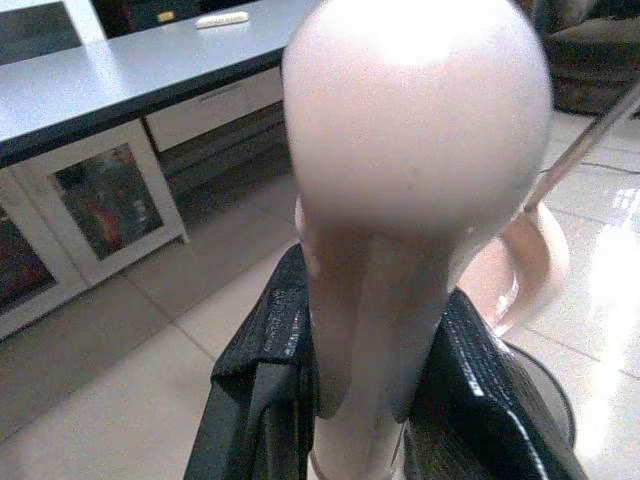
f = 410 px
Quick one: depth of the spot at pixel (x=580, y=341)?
0.921 m
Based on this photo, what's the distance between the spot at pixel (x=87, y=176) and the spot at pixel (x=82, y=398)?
0.564 m
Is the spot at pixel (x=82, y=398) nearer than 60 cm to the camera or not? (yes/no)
No
